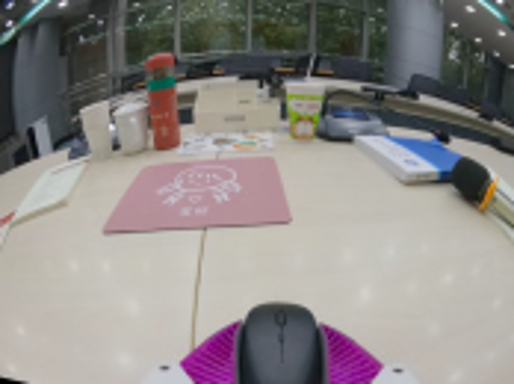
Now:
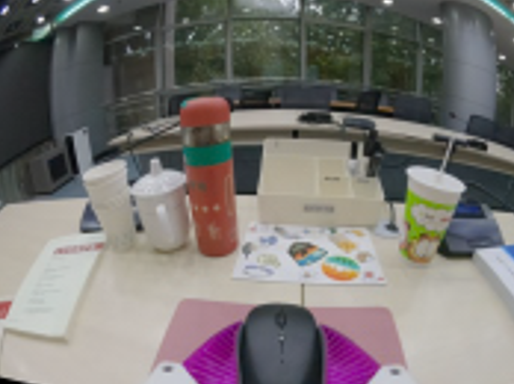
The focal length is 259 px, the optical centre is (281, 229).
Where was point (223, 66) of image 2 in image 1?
[171, 44]
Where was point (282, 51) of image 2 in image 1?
[230, 25]
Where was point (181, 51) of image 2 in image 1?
[131, 34]
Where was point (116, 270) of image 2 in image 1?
[100, 168]
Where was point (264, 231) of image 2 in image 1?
[197, 136]
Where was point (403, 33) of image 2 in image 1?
[352, 4]
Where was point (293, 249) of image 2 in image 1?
[216, 140]
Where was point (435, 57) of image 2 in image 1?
[384, 25]
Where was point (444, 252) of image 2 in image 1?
[325, 137]
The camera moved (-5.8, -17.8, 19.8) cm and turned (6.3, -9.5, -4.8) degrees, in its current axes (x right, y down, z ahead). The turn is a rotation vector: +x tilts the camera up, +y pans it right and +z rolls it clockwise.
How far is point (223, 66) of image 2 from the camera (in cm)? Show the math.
Match in image 1: (171, 44)
Lens distortion: too large to triangulate
Estimated depth: about 407.3 cm
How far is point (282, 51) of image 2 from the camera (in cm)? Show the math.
Match in image 1: (230, 25)
Lens distortion: too large to triangulate
Estimated depth: about 402.9 cm
